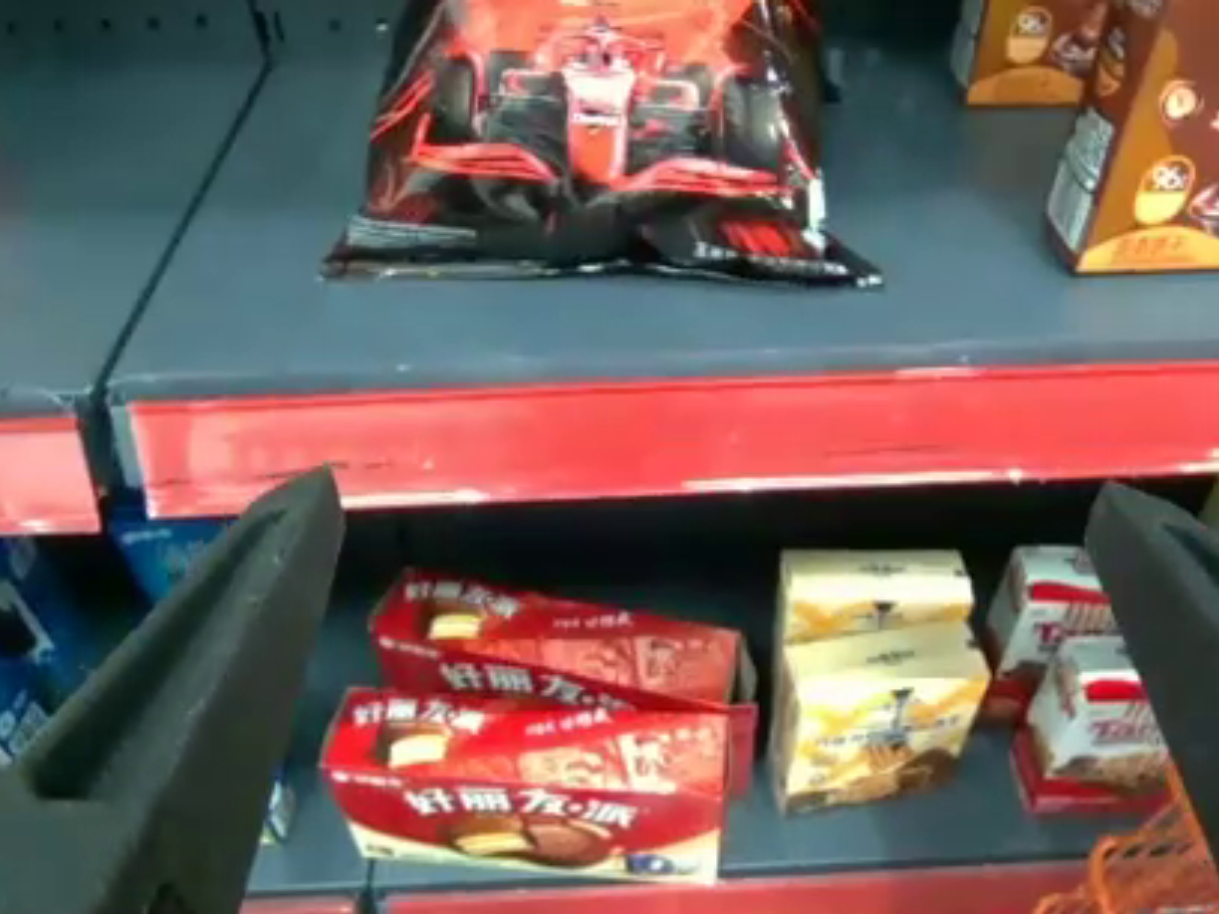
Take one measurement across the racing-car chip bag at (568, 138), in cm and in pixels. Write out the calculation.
Real span ≈ 15.7 cm
Endpoints: (371, 135), (816, 143)
Apparent span = √((816 − 371)² + (143 − 135)²) = 445 px
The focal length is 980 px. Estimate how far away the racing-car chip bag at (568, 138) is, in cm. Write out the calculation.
Depth = focal length × real span / apparent span = 980 × 15.7 / 445 = 34.6 cm
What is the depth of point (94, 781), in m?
0.076
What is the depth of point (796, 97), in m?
0.319
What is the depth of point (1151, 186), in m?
0.337
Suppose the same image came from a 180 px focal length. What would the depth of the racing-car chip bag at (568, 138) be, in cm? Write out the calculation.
Depth = focal length × real span / apparent span = 180 × 15.7 / 445 = 6.4 cm
